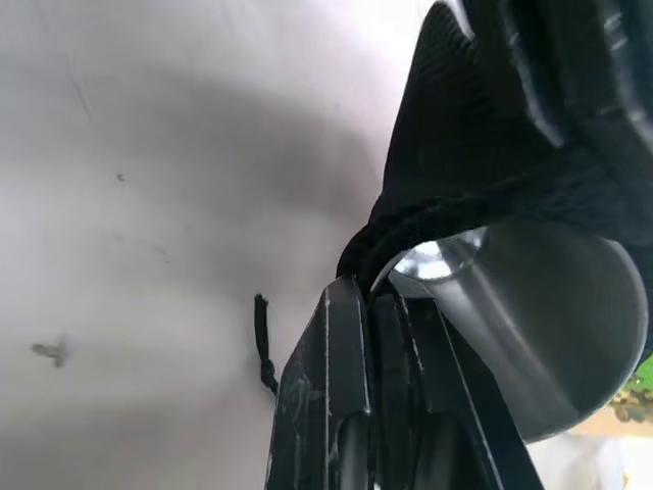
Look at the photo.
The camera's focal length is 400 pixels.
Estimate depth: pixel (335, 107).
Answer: 182 millimeters, roughly.
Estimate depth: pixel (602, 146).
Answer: 54 millimeters, roughly.
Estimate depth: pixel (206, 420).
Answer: 112 millimeters, roughly.
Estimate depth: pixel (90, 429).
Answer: 94 millimeters, roughly.
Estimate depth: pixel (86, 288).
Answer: 100 millimeters, roughly.
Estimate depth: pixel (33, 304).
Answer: 91 millimeters, roughly.
